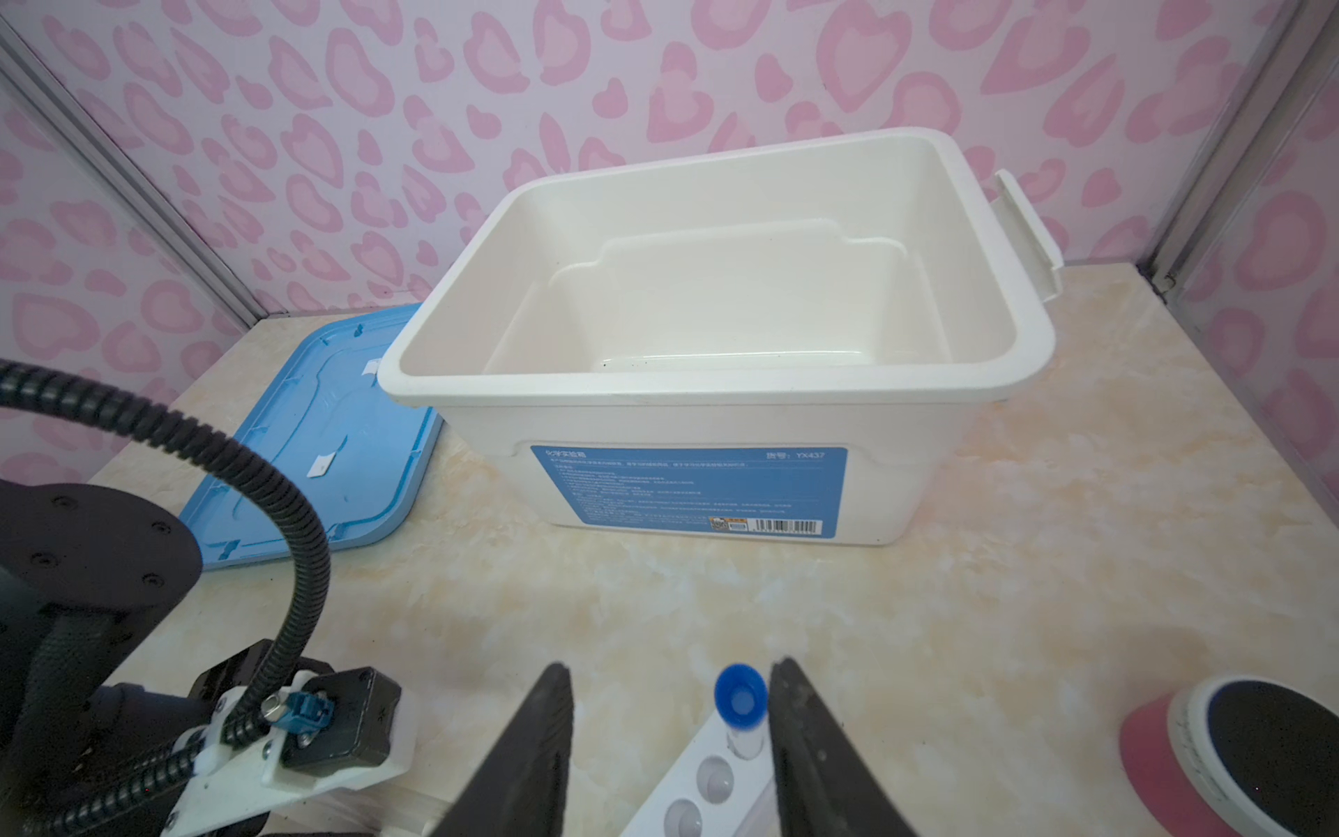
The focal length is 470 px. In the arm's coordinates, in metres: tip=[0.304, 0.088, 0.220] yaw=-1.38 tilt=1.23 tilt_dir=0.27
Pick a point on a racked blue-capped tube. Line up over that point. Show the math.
Racked blue-capped tube: pixel (740, 699)
Where the gripper would land: (736, 799)
Error right in the image ≈ 0.013 m
Error up in the image ≈ 0.011 m
Image right, in the arm's axes = (cos(yaw), sin(yaw)) = (cos(-1.38), sin(-1.38)) = (0.190, -0.982)
Image up, in the arm's axes = (-sin(yaw), cos(yaw)) = (0.982, 0.190)
Move = error right · image right + error up · image up = 0.013 · (0.190, -0.982) + 0.011 · (0.982, 0.190) = (0.013, -0.011) m
New position = tip + move = (0.304, 0.088) + (0.013, -0.011) = (0.317, 0.077) m
Length of the move = √(0.013² + (-0.011)²) = 0.017 m
Already lined up (within 0.02 m)? 0.017 < 0.02, so yes
